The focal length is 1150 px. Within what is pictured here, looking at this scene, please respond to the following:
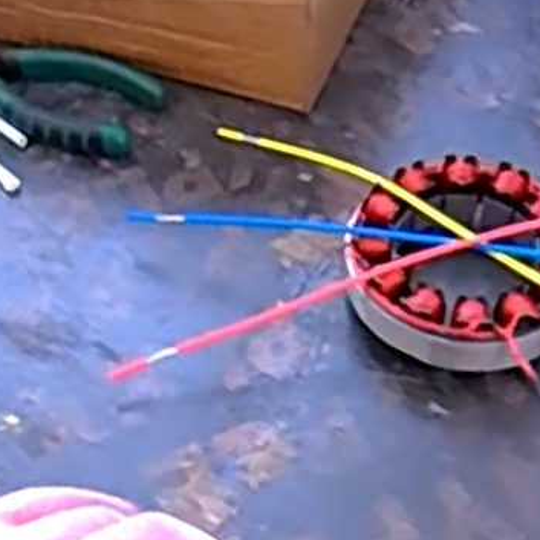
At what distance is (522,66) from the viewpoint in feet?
1.752

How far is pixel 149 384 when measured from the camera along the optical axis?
42.7cm

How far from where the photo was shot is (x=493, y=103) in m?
0.517

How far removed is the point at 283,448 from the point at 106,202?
0.458 ft

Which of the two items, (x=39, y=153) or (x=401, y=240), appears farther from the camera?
(x=39, y=153)

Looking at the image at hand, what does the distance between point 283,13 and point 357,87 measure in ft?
0.231

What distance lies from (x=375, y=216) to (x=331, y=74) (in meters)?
0.116

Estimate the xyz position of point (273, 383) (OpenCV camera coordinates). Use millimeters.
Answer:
(1, 41, 426)

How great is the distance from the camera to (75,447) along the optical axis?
0.413 m

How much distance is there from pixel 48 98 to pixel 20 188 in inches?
2.27

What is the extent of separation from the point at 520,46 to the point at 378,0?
75 millimetres

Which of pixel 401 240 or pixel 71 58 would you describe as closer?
pixel 401 240

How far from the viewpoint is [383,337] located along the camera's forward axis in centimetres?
42.1

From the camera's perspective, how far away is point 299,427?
41.4cm

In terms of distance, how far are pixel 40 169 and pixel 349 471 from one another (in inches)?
7.65

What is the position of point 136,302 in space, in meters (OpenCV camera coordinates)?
(-0.052, 0.012, 0.451)

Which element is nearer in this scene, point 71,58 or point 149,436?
point 149,436

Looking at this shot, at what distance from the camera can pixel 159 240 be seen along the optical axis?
467 millimetres

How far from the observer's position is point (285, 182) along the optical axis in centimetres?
49.0

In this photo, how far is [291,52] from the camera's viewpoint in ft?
1.586

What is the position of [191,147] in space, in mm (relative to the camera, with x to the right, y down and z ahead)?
(-34, -54, 500)
